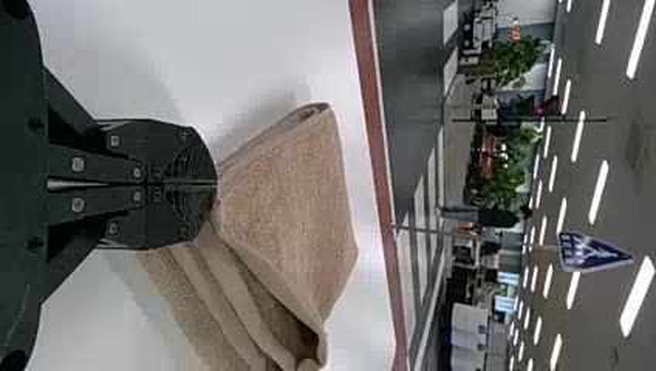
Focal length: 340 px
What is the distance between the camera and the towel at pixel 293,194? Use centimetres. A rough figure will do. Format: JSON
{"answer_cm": 29}
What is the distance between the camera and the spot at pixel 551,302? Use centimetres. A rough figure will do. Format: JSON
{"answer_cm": 666}
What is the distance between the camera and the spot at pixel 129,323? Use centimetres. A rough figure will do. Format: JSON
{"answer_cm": 21}
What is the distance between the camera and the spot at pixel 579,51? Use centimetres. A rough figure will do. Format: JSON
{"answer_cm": 672}
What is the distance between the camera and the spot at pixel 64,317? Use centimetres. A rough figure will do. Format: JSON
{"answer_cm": 17}
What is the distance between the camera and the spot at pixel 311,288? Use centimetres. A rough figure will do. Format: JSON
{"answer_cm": 34}
